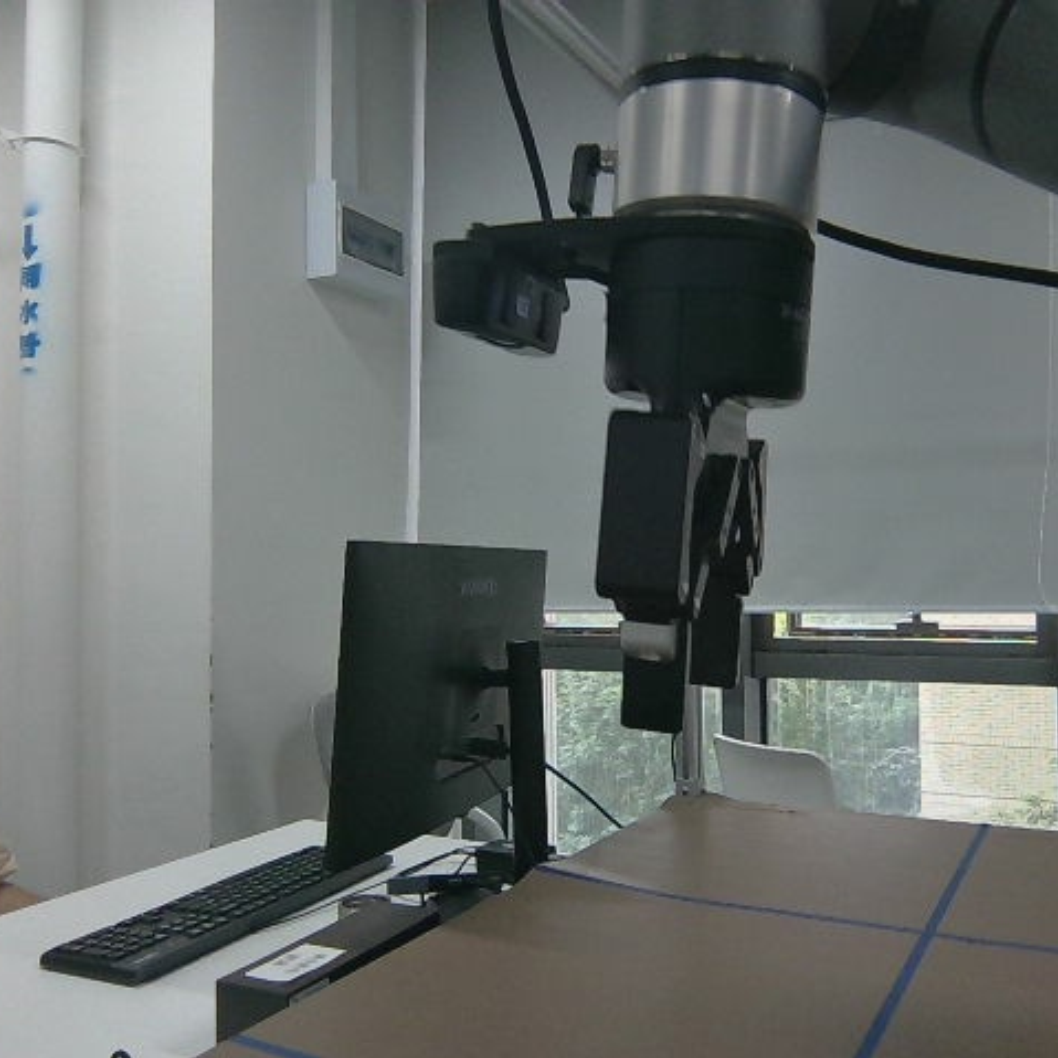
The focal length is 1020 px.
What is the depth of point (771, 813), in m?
1.300
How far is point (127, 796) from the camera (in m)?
2.303
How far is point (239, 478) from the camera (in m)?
2.335
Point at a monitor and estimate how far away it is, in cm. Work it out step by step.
Pixel: (434, 701)
Endpoints: (436, 546), (436, 827)
Size in the image = 827 − 546 = 281 px
Real size ≈ 31.3 cm
Distance = focal length × real size ÷ size in the image = 1020 × 31.3 ÷ 281 = 113.6 cm
